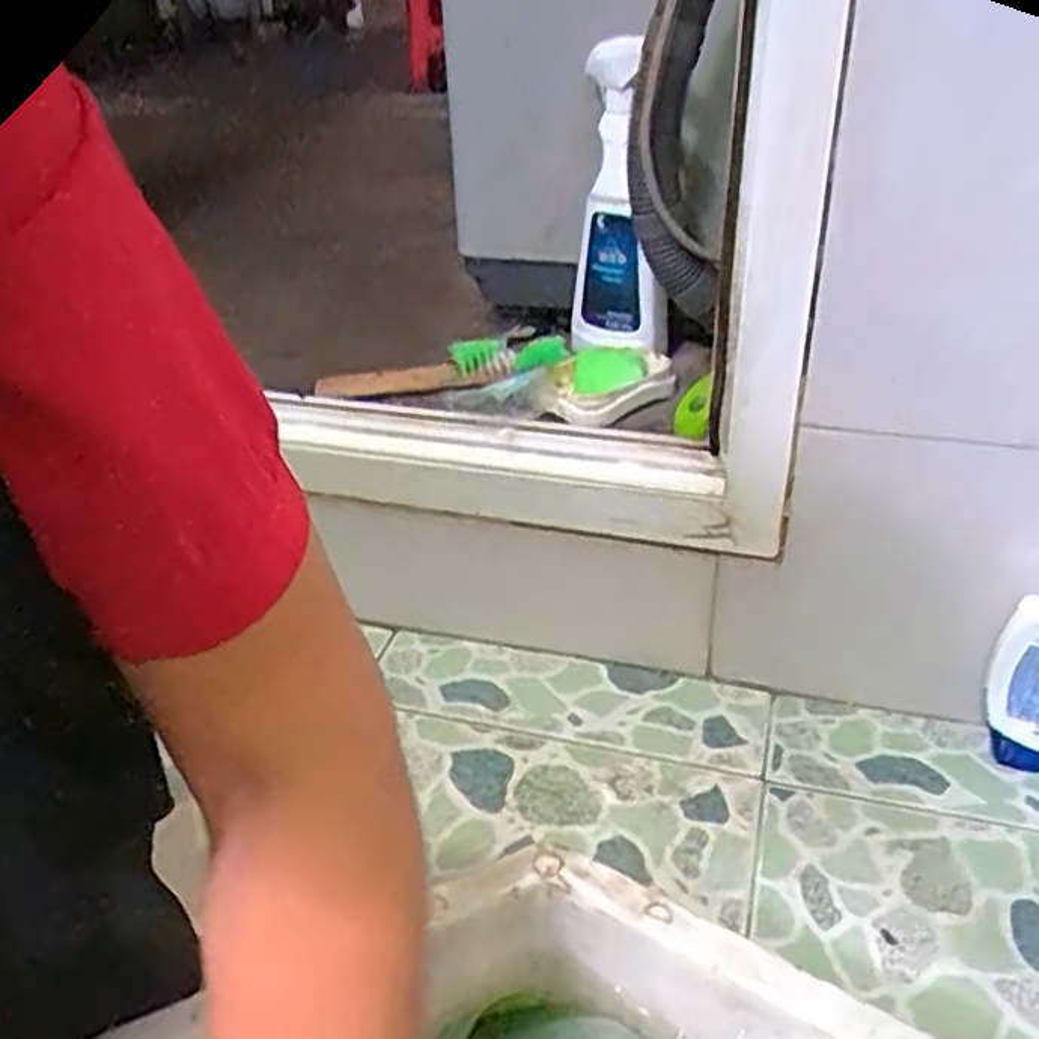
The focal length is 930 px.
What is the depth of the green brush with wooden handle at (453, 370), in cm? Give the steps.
Opposite edges: (315, 385), (569, 352)
Actual size: about 22.1 cm
Size in the image = sqrt((569 - 315)^2 + (385 - 352)^2) = 256 px
Depth = focal length * actual size / size in the image = 930 * 22.1 / 256 = 80.3 cm
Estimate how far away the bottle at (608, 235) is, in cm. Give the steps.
Opposite edges: (620, 35), (620, 346)
Actual size: about 25.8 cm
Size in the image = 346 - 35 = 311 px
Depth = focal length * actual size / size in the image = 930 * 25.8 / 311 = 77.2 cm
